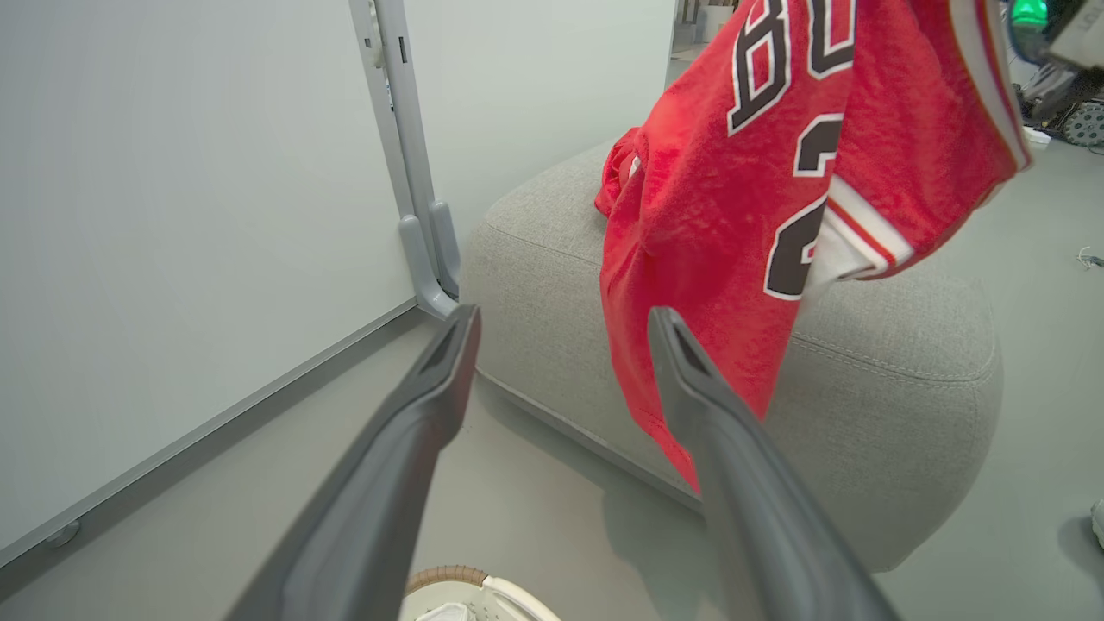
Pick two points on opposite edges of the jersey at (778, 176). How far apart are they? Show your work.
True size ≈ 14.3 cm
Endpoints: (681, 76), (879, 279)
Apparent size = sqrt((879 - 681)^2 + (279 - 76)^2) = 284 px
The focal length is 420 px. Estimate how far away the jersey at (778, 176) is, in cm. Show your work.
Depth = focal length * true size / apparent size = 420 * 14.3 / 284 = 21.1 cm
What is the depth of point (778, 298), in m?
0.20
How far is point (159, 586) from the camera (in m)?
0.46
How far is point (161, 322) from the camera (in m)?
0.47
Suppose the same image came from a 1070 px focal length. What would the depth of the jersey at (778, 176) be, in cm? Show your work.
Depth = focal length * true size / apparent size = 1070 * 14.3 / 284 = 53.9 cm
